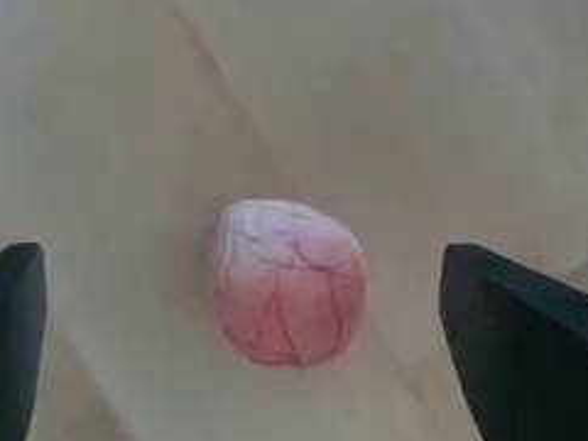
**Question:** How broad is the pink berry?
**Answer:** Around 23 millimetres.

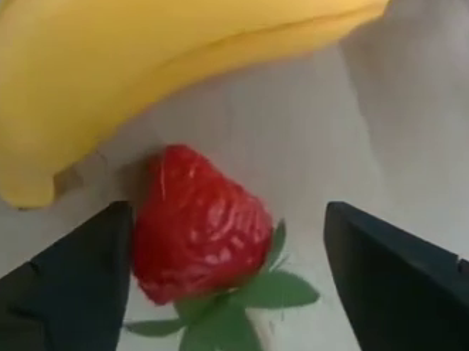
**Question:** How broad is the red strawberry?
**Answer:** Around 30 millimetres.

